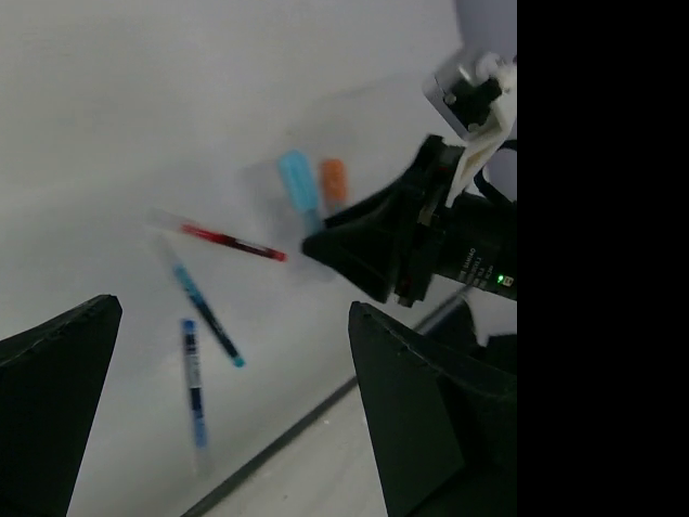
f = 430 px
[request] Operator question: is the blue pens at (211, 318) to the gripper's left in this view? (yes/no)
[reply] Yes
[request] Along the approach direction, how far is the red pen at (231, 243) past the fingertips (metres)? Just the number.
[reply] 0.178
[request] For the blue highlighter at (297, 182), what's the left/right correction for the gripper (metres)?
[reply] right 0.043
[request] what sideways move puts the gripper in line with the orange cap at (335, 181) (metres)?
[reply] right 0.095
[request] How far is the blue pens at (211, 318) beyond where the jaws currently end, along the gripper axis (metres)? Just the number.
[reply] 0.118
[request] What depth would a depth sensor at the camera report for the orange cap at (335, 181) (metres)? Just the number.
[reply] 0.447
